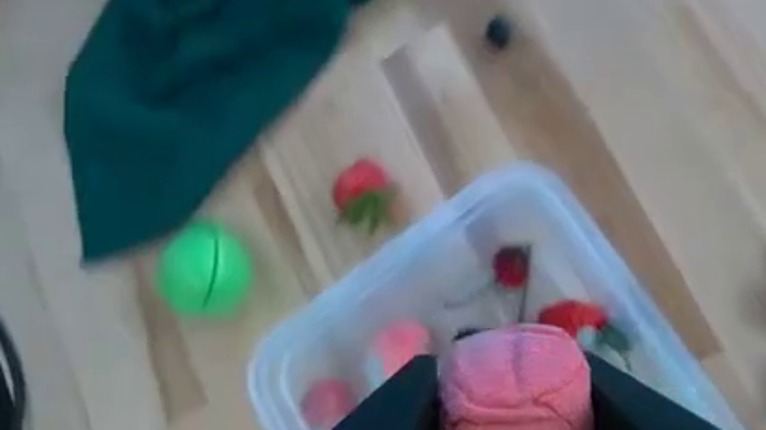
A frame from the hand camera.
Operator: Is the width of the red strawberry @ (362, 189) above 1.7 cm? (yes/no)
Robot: Yes.
